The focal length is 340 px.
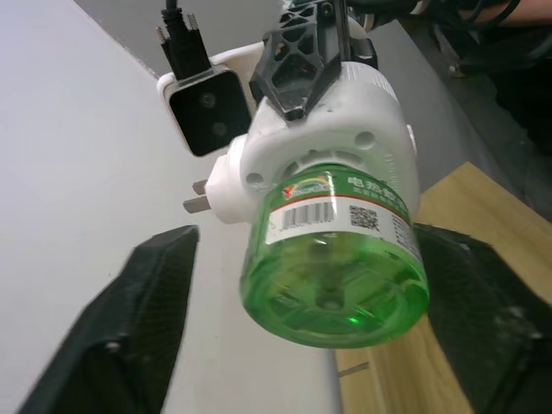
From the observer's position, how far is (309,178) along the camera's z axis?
0.09 meters

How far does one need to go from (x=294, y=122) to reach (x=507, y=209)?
40.5cm

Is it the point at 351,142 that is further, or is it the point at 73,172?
the point at 73,172

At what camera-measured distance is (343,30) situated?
0.13 m

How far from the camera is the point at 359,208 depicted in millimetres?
75

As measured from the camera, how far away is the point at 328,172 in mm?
86

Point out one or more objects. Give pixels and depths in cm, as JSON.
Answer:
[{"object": "green liquid bottle", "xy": [336, 258], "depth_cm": 7.3}]

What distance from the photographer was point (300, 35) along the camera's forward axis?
0.379 ft

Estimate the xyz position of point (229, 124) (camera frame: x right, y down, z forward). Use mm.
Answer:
(-24, -46, 193)

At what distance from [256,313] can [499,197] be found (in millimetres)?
438

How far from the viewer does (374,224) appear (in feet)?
0.24

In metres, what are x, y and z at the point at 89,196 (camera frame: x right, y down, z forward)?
(-0.234, -0.012, 0.434)

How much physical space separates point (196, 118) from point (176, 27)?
1.77 inches

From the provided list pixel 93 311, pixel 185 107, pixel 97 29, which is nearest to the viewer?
pixel 93 311

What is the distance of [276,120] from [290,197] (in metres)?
0.03

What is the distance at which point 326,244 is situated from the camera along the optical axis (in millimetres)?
71

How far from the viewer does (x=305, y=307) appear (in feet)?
0.28

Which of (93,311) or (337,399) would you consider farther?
(337,399)
